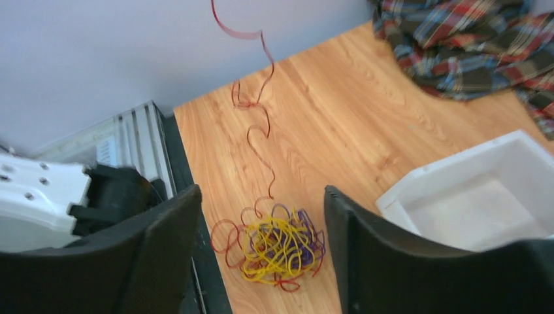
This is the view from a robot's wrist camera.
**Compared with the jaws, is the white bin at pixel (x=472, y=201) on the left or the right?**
right

